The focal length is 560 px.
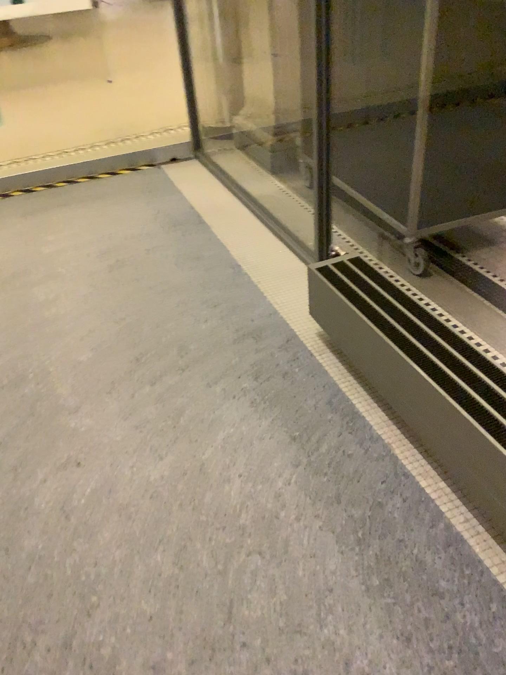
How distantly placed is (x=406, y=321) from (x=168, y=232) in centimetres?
169

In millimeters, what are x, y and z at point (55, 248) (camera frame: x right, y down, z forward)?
(-1037, -435, 2945)

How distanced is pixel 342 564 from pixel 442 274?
155 cm

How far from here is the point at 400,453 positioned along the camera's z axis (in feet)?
5.24

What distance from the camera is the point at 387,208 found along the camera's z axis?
252 cm

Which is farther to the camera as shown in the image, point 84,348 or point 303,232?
point 303,232

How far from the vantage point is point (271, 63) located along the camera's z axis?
338cm

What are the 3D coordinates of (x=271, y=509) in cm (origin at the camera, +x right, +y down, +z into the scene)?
(5, 47, 148)

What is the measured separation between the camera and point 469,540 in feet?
4.41

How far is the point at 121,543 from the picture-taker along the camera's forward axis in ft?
4.72

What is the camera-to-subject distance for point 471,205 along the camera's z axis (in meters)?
2.38

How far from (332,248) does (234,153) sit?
1768 millimetres

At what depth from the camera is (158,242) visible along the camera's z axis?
9.41 ft

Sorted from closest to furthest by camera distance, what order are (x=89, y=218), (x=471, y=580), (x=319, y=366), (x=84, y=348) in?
(x=471, y=580) < (x=319, y=366) < (x=84, y=348) < (x=89, y=218)

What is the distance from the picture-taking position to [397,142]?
226cm

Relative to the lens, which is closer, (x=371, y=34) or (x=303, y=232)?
(x=371, y=34)

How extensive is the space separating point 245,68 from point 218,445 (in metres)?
2.77

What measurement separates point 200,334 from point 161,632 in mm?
1135

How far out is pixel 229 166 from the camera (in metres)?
3.76

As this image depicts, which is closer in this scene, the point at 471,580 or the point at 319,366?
the point at 471,580

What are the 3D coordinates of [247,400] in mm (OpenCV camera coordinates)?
(-13, 233, 1840)

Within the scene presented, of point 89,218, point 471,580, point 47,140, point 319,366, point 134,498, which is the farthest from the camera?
point 47,140

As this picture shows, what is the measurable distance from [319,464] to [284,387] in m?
0.35
